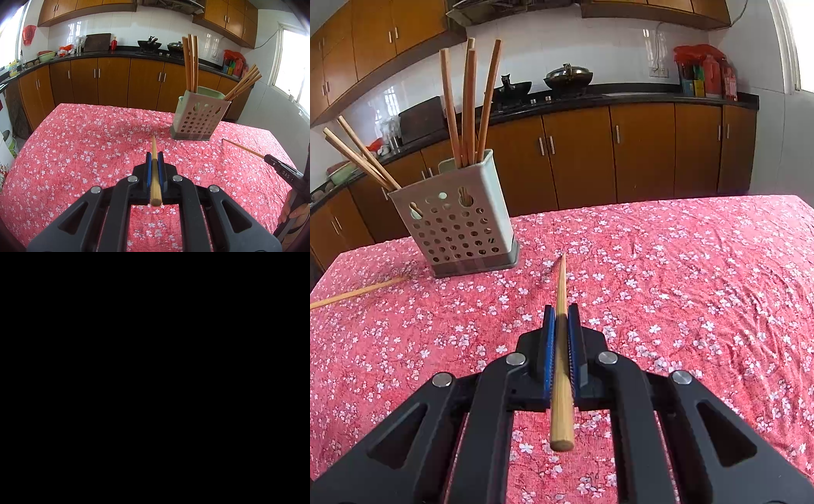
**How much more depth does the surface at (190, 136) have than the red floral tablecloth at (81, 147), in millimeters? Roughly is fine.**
89

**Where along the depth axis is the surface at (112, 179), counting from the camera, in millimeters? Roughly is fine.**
207

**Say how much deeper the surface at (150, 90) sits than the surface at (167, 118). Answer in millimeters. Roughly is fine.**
999

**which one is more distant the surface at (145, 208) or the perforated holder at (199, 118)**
perforated holder at (199, 118)

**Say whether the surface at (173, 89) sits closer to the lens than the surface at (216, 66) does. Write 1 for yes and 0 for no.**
1

